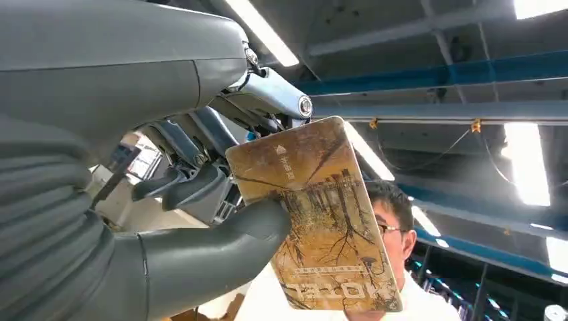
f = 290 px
Looking through the camera, the surface at column 225, row 300 is about 64.4 cm away.
Looking through the camera, the surface at column 256, row 298 is about 39.3 cm away.
The distance from the surface at column 225, row 300 to the surface at column 256, row 298 is 29.8 cm.
